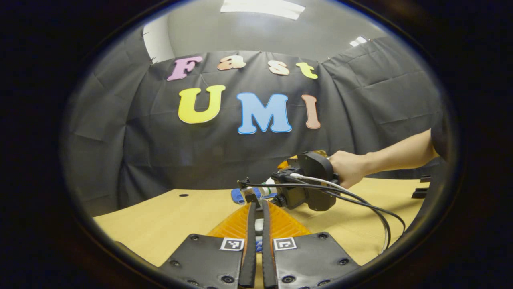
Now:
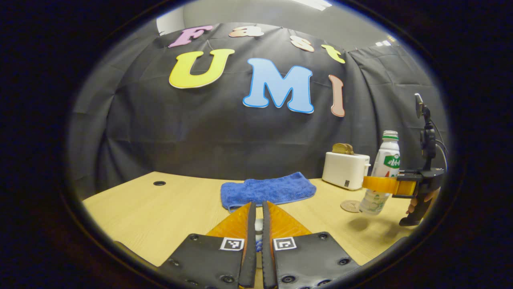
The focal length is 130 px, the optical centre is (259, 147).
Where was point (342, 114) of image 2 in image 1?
[317, 126]
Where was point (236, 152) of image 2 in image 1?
[238, 167]
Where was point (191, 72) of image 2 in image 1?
[195, 109]
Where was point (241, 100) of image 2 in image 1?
[236, 130]
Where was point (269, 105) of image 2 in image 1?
[257, 131]
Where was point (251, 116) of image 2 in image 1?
[245, 140]
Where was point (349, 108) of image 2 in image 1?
[324, 118]
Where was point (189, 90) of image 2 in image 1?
[197, 124]
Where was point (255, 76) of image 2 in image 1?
[244, 109]
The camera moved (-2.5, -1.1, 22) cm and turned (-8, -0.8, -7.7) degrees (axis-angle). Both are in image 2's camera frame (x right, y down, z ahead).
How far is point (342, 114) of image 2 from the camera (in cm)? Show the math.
Same point in image 1: (317, 126)
Lens distortion: too large to triangulate
Depth ≈ 65.9 cm
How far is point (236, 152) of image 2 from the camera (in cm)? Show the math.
Same point in image 1: (238, 167)
Lens distortion: small
With the camera's turn undone = (238, 167) rotated by (8, 0.8, 7.7) degrees = (239, 146)
Disparity in y = 146 - 152 = -6 px, too small to triangulate
Depth ≈ 57.1 cm
